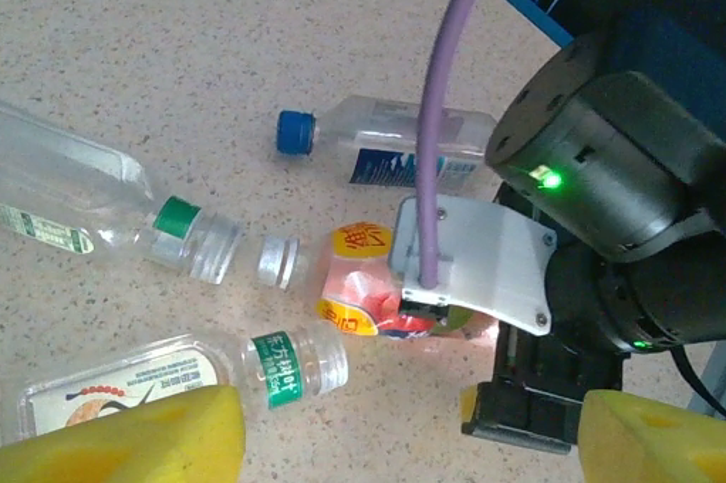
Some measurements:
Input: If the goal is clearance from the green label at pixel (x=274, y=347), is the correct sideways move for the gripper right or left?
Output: Right
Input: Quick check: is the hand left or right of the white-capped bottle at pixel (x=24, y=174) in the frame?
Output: Right
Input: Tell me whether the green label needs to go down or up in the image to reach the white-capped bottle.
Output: Up
